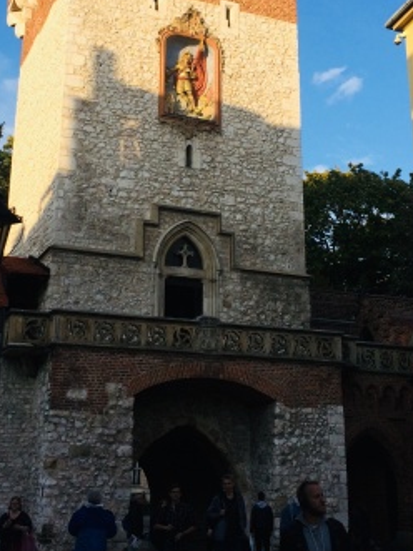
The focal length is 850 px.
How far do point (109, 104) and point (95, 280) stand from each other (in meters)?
5.29

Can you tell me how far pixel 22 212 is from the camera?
27.3 meters

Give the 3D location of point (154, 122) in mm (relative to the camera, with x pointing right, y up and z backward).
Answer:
(-1548, 4515, -24729)

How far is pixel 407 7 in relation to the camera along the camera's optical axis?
22.5m

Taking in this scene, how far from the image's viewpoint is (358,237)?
40.5 m

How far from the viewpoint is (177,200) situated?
24.4m

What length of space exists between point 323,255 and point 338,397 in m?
18.8

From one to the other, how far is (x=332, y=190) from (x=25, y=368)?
23776 millimetres

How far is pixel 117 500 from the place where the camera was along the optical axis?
64.4 ft

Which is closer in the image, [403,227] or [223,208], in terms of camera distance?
[223,208]

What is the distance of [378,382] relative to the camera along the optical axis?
24.0 m

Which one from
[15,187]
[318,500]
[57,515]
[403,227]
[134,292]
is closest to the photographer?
[318,500]

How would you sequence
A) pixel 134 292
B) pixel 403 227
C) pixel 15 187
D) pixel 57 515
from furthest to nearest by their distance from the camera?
pixel 403 227 → pixel 15 187 → pixel 134 292 → pixel 57 515

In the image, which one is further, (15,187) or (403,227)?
(403,227)

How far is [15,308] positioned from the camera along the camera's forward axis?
2145 cm

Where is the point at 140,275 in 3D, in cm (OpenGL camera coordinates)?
(-180, 1, -2333)

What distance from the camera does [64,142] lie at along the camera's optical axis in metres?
23.2

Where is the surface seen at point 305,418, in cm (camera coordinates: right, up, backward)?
(249, -357, -2181)

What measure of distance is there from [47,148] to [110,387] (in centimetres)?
815

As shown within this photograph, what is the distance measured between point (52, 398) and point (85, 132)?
798 centimetres

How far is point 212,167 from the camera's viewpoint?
25.2 meters

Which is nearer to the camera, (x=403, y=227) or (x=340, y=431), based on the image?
(x=340, y=431)

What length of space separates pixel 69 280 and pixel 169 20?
898 cm
